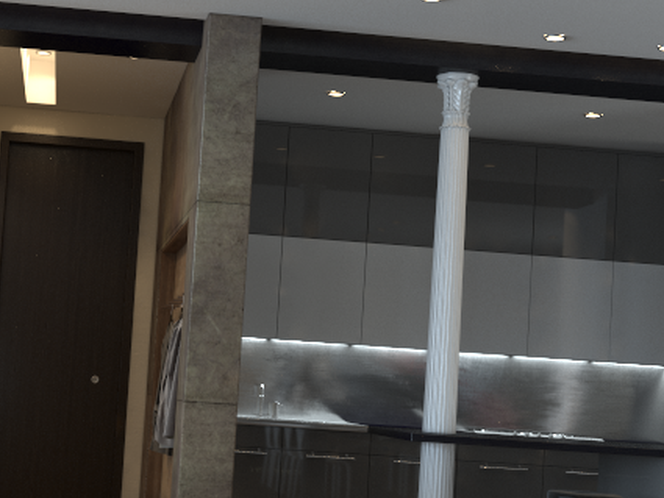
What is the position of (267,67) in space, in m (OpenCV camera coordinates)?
(-0.36, -1.01, 7.76)

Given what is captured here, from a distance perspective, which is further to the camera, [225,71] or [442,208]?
[442,208]

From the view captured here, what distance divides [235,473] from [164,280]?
1375 millimetres

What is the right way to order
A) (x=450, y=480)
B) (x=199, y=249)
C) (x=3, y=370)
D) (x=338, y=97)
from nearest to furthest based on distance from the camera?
(x=199, y=249), (x=450, y=480), (x=338, y=97), (x=3, y=370)

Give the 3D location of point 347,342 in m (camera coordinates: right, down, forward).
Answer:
(0.10, 0.66, 9.77)

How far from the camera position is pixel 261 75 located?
8416mm

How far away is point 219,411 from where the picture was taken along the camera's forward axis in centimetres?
687

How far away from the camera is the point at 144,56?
762 centimetres

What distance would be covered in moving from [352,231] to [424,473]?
8.89ft

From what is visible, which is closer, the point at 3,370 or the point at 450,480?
the point at 450,480

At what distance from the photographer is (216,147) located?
699 centimetres

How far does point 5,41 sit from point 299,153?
9.57 ft

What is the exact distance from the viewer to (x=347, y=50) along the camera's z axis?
7.48 m

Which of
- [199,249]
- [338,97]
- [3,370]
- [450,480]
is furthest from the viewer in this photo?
[3,370]

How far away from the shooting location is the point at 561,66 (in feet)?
25.3

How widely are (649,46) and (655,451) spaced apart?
2085 mm

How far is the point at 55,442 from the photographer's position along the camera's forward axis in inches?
379

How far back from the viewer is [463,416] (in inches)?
405

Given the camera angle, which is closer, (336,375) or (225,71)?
(225,71)

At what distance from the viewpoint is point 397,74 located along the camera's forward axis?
7784 mm

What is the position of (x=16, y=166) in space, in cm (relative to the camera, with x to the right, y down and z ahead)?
(-225, -60, 976)

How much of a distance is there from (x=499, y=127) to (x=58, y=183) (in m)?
3.11

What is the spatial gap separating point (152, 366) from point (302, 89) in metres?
2.13
